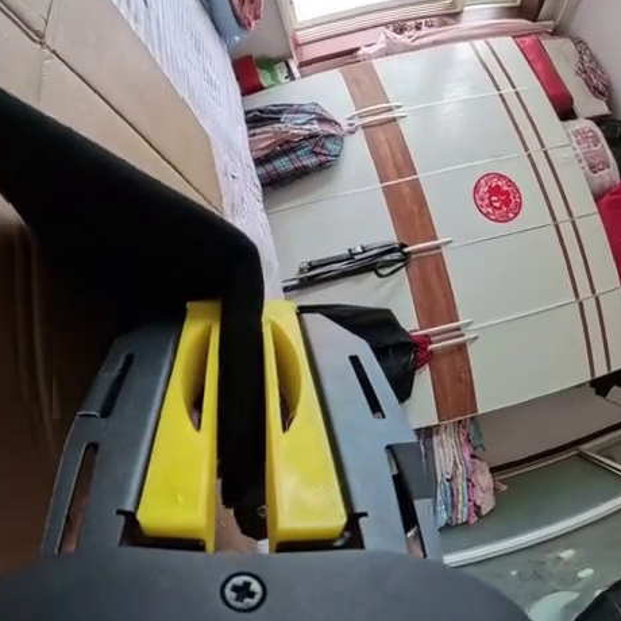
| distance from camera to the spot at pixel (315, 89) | 2.6 m |
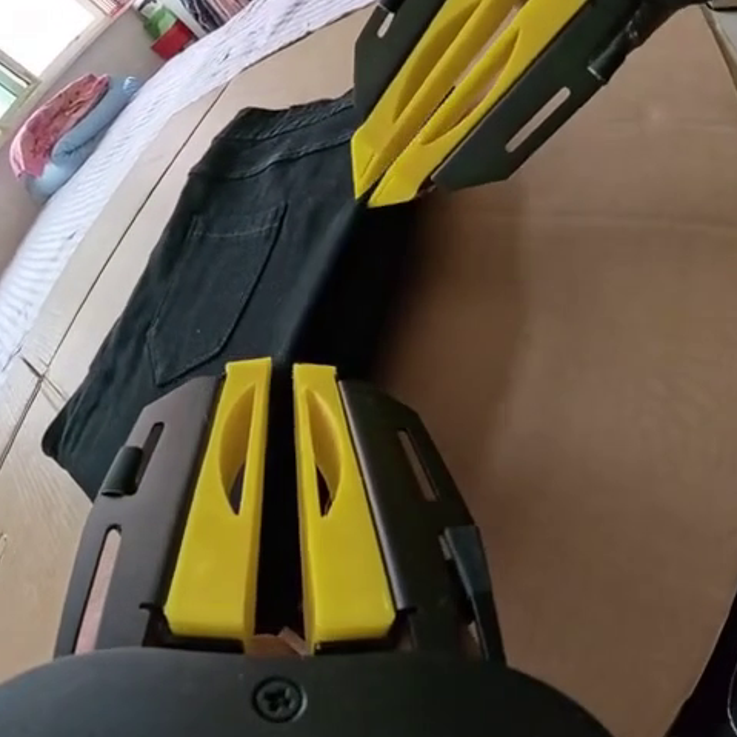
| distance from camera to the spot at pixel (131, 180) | 0.8 m |
